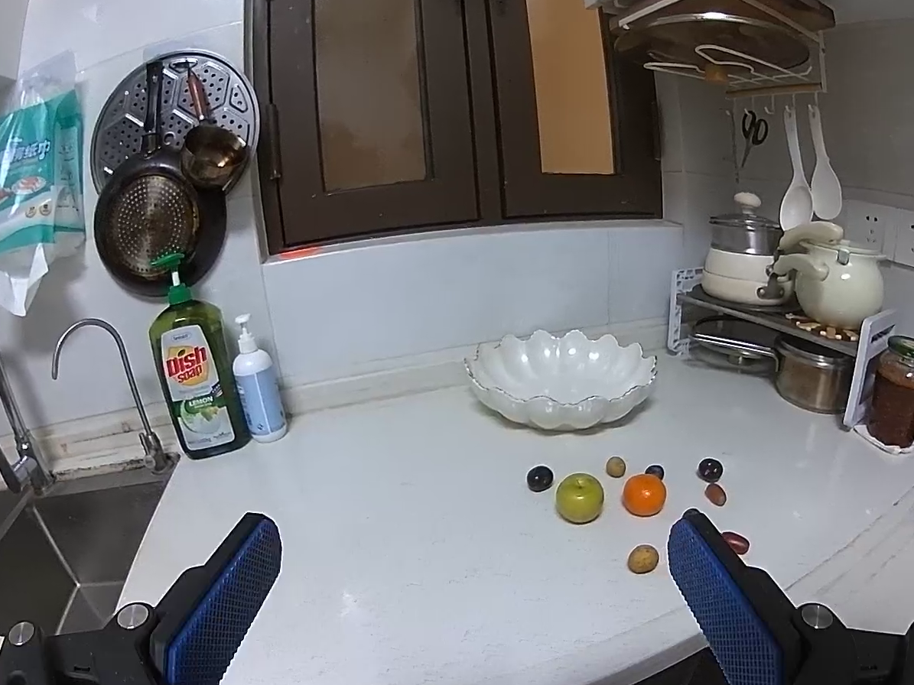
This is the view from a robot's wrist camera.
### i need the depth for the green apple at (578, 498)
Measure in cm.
Approx. 43.9 centimeters.

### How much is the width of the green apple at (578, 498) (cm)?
Approx. 4.9 centimeters.

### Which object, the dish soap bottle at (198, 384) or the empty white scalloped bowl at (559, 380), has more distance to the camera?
The empty white scalloped bowl.

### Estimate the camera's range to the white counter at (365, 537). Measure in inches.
Approx. 17.9 inches.

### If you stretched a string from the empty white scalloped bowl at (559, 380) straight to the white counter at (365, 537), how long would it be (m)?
Approx. 0.441 meters.

